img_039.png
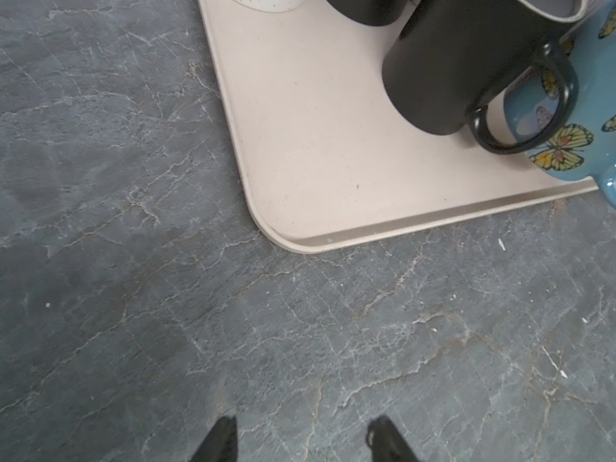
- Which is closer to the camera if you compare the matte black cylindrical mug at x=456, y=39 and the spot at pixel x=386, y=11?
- It looks like the matte black cylindrical mug at x=456, y=39 is nearer.
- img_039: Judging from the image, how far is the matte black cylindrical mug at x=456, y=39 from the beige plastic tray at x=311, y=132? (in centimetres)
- Close to 10.0 cm.
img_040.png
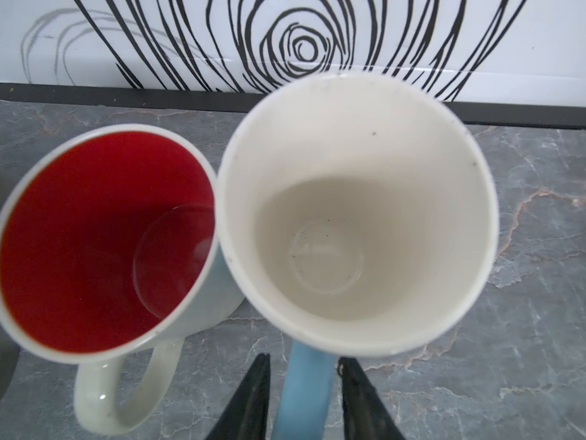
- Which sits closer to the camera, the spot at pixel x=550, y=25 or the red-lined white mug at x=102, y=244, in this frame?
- The red-lined white mug at x=102, y=244 sits closer.
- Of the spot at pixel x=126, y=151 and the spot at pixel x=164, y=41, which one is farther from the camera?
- The spot at pixel x=164, y=41 is more distant.
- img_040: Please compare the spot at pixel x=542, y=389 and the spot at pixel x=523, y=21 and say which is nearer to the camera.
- The nearer one is the spot at pixel x=542, y=389.
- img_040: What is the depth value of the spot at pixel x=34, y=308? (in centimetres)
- About 9.5 cm from the camera.
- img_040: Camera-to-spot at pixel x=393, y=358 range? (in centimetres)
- Roughly 15.1 cm from the viewpoint.
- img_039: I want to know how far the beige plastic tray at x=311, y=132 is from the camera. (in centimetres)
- Estimated at 23.0 cm.
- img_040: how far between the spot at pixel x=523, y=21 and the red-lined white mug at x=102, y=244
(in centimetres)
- About 30.7 cm, straight-line.
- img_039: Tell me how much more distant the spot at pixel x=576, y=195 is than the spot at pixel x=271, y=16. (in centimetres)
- By about 5.4 cm.
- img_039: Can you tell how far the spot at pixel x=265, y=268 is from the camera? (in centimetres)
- The camera is 19.4 cm from the spot at pixel x=265, y=268.
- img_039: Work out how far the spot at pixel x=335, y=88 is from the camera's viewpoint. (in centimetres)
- Estimated at 25.0 cm.
